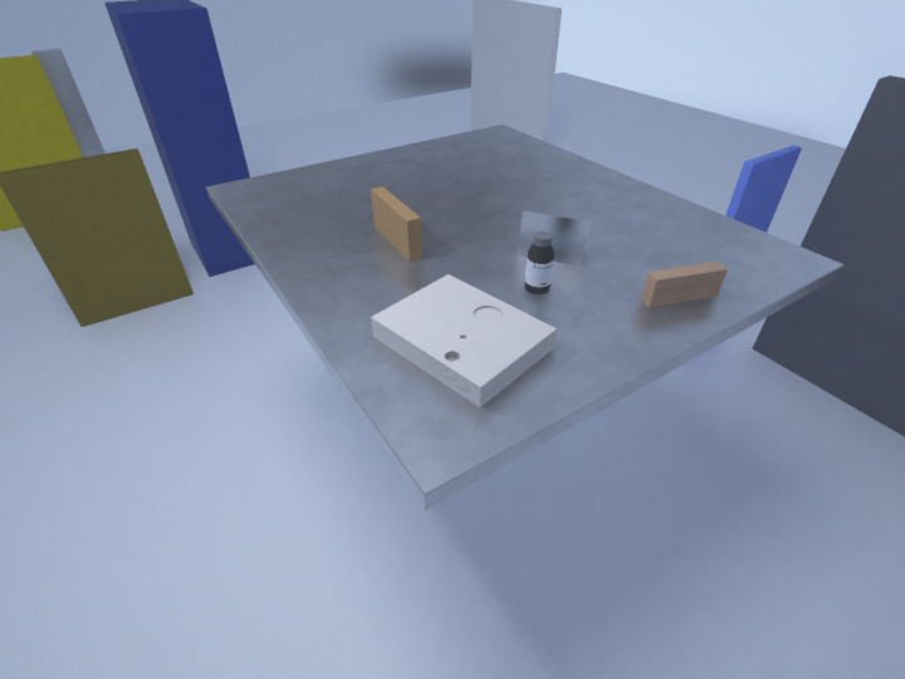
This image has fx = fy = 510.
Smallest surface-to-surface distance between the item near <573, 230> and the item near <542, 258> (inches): 2.9
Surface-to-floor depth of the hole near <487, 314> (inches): 0.2
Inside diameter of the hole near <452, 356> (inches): 0.8
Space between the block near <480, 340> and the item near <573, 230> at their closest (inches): 7.2
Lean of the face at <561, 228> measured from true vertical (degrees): 14
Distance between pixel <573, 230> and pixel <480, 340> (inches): 13.2
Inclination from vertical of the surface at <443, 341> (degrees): 90
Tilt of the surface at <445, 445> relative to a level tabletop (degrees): 0
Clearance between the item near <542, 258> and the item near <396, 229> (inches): 8.0
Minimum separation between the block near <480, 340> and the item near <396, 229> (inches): 4.9
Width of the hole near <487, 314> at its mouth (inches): 1.7
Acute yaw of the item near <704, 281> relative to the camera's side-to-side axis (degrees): 14
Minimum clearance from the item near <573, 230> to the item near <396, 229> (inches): 7.1
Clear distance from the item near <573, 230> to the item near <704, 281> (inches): 5.2
